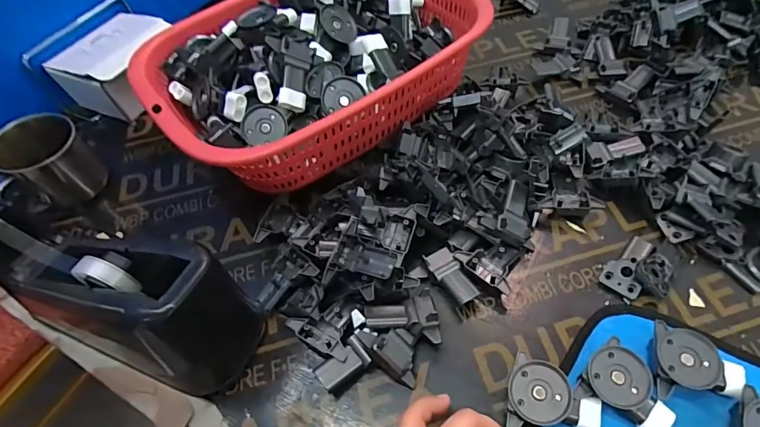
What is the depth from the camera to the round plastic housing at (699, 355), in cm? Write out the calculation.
Edge pixels: (653, 349), (746, 375)
Real span parallel to the image plane ~ 7.0 cm
Span in pixels = sqrt((746 - 653)**2 + (375 - 349)**2) = 97 px
Focal length ~ 440 px
Distance = focal length * real span / span in pixels = 440 * 7.0 / 97 = 31.8 cm
